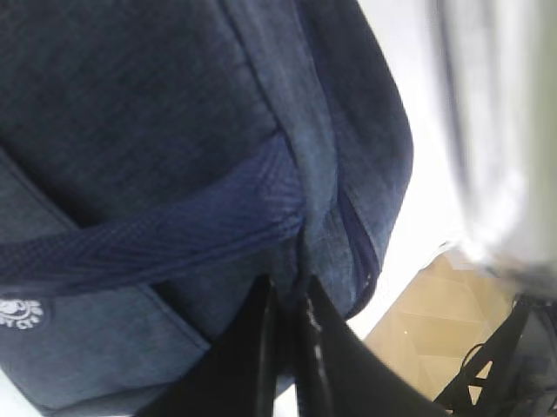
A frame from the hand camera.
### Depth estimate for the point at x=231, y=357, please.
3.0 inches

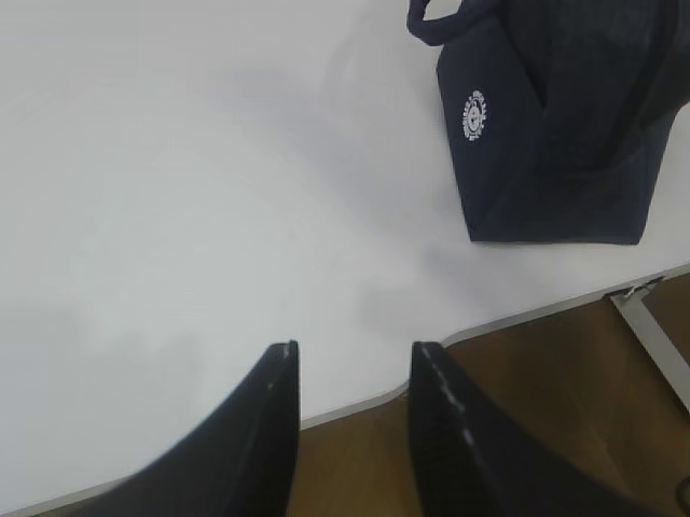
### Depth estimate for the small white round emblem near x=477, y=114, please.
14.3 inches

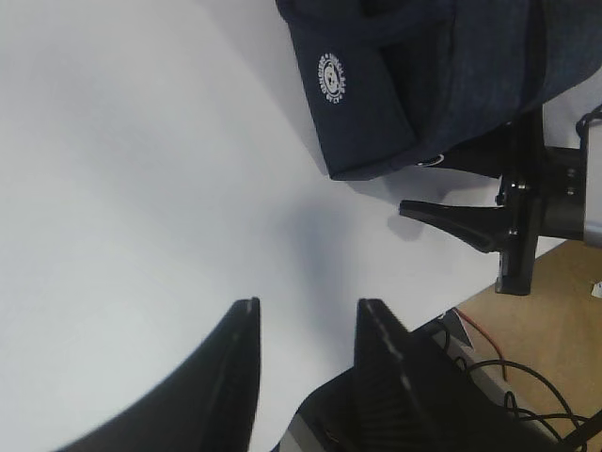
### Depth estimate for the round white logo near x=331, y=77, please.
12.8 inches

